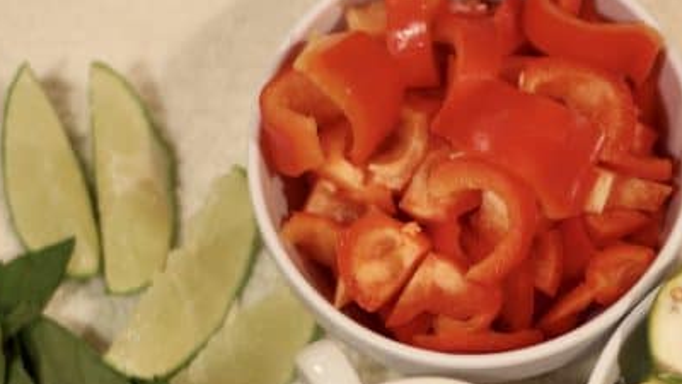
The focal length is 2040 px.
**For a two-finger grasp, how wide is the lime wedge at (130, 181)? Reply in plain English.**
For the lime wedge at (130, 181), the width is 23 mm.

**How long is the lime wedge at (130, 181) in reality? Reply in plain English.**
Physically, the lime wedge at (130, 181) is about 65 mm in length.

